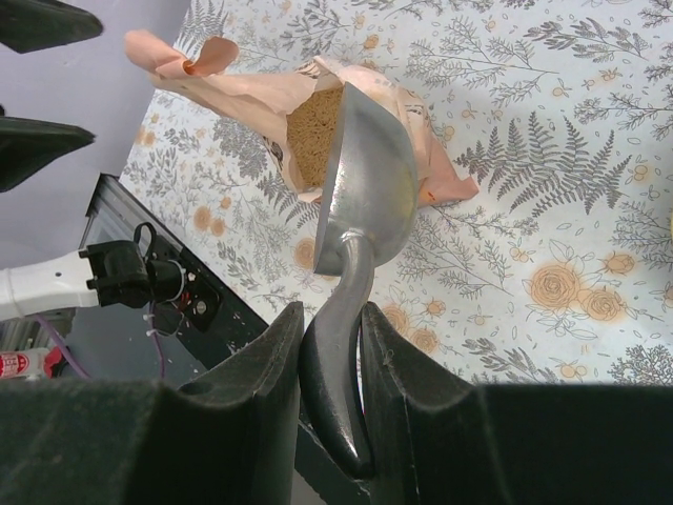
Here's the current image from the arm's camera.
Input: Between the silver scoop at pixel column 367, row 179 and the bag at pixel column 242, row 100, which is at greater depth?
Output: bag
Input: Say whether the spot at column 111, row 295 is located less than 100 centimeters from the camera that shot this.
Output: Yes.
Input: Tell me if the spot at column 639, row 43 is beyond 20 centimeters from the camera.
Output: Yes.
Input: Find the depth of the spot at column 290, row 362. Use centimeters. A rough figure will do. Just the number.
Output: 10
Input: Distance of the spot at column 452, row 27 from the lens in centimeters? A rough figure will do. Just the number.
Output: 46
